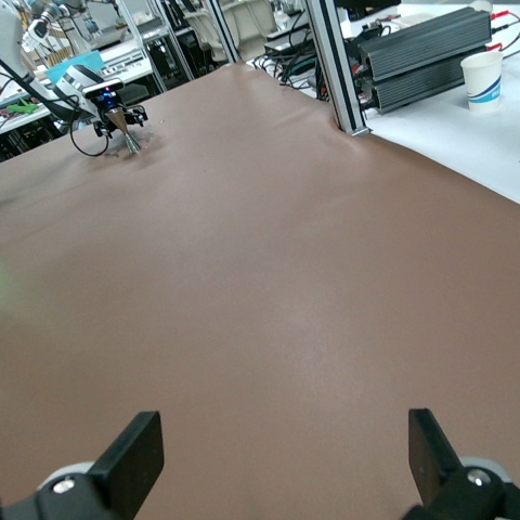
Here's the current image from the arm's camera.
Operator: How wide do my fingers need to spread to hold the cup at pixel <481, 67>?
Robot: Around 6.0 centimetres across.
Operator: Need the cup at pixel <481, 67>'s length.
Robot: It comes to about 9.9 centimetres.
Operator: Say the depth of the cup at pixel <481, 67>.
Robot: It's roughly 70.6 centimetres from the lens.
